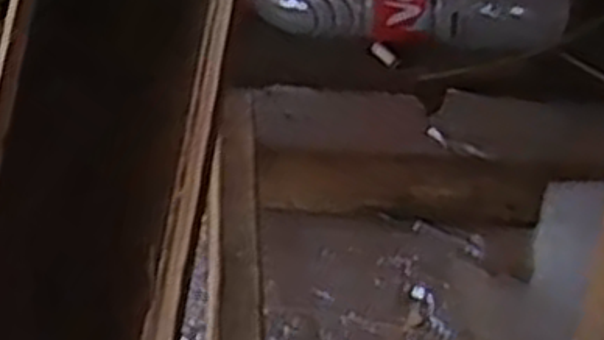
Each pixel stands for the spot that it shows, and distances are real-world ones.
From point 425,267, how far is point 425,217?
0.032 metres

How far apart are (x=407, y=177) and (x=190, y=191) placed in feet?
1.101

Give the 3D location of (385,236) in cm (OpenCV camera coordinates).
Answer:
(4.8, 3.8, 61.3)

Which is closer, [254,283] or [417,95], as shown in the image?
[254,283]

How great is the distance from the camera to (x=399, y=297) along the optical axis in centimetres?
59.3

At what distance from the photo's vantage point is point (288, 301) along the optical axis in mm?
589

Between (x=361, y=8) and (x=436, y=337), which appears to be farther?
(x=361, y=8)

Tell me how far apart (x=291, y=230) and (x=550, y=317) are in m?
0.151

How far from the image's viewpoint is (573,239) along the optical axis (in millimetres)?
593

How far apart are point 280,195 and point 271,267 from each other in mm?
42

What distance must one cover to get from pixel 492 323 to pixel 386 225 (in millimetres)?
84

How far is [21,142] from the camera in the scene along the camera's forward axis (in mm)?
323

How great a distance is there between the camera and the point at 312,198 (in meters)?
0.613

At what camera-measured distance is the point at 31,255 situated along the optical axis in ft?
1.042

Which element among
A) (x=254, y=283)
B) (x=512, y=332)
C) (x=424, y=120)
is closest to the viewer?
(x=254, y=283)

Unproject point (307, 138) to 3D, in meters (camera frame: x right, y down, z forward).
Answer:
(0.003, -0.020, 0.671)

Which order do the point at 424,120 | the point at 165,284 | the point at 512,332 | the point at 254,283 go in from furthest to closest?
the point at 424,120 → the point at 512,332 → the point at 254,283 → the point at 165,284

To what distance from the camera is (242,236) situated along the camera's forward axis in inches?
20.08

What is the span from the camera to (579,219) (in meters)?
0.597

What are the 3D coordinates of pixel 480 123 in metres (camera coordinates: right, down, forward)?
(0.111, -0.029, 0.666)

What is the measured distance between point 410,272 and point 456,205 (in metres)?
0.050

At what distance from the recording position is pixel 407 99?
69.0cm

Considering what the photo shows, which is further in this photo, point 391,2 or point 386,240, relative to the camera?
point 391,2
